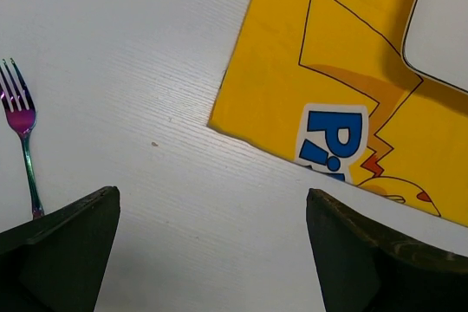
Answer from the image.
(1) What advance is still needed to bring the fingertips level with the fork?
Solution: 16.3 centimeters
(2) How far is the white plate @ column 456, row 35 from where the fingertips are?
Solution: 41.5 centimeters
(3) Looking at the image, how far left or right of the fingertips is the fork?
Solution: 19.2 centimeters left
